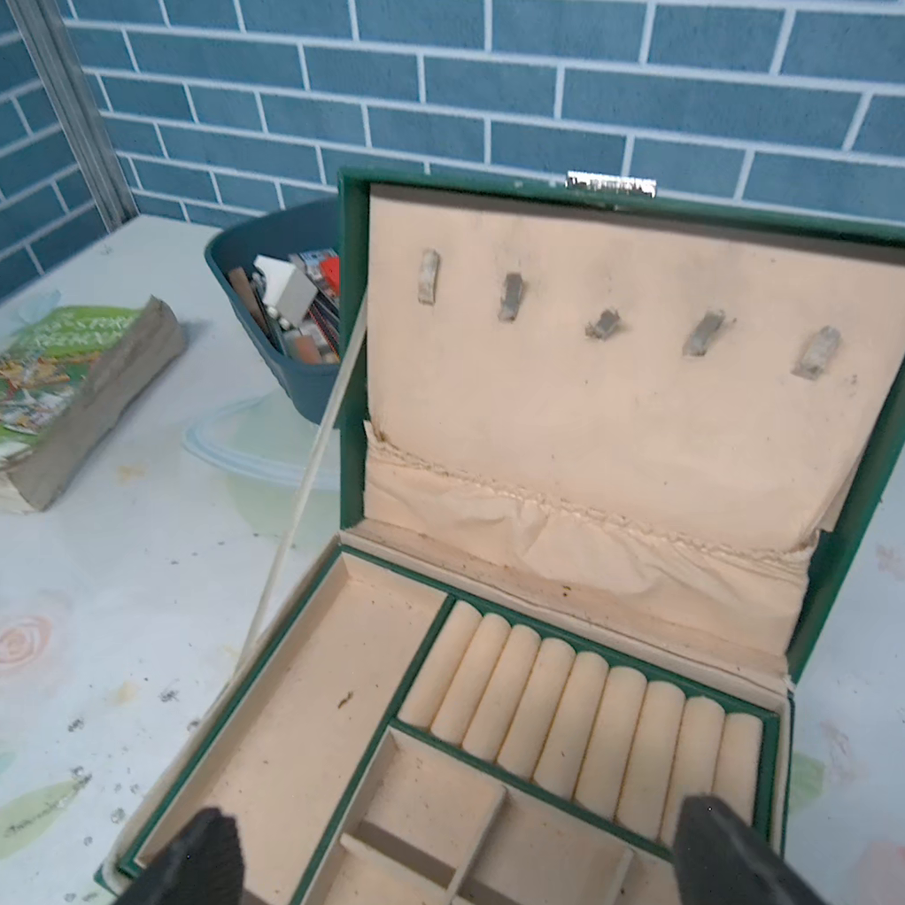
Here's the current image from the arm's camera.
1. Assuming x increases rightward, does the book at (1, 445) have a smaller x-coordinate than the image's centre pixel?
Yes.
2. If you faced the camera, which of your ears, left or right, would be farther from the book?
Left.
